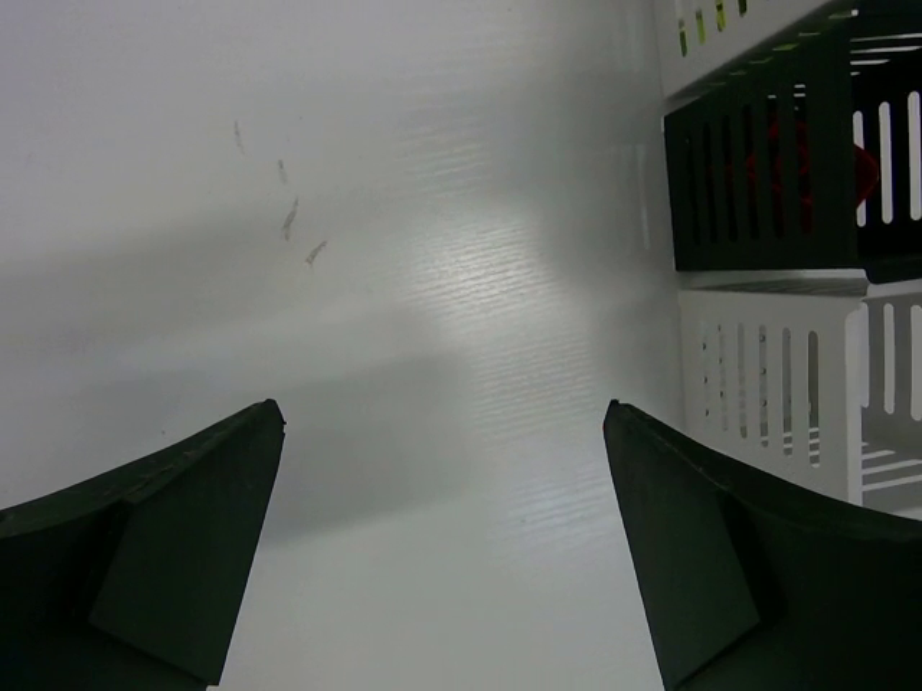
Considering only the image's vertical axis, the way the black bin at pixel 770,169 lies from the white bin at pixel 801,377 is up.
To avoid the white bin at pixel 801,377, the gripper should sidestep left.
to get centred horizontally in the frame, the black bin at pixel 770,169 needs to go left.
